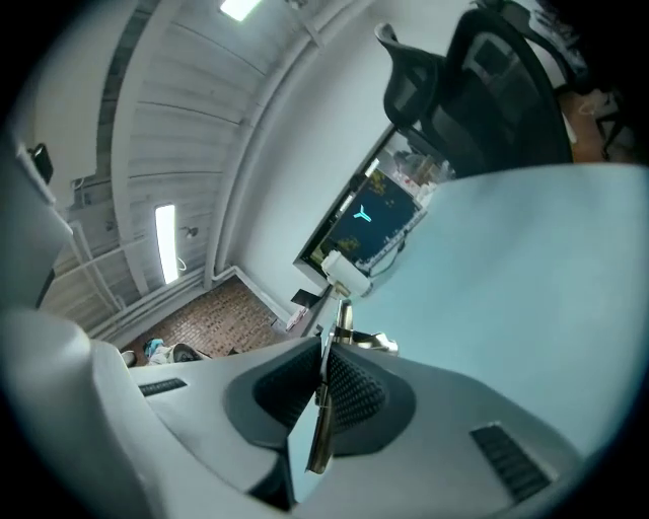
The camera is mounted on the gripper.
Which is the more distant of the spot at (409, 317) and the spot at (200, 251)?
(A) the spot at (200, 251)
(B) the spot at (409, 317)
A
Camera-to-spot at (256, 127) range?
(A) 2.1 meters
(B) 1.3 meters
B
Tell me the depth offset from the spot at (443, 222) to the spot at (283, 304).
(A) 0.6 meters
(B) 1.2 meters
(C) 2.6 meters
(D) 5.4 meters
C
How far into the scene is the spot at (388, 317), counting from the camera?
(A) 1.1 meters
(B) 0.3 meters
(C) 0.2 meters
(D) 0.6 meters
B
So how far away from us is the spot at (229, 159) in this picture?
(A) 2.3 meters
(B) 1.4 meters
B
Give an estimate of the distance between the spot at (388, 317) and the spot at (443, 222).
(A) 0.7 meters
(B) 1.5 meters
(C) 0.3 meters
C
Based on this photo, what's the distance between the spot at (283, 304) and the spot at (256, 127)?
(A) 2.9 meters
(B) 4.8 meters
A
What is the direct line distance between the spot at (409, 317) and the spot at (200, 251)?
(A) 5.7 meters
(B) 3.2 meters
B
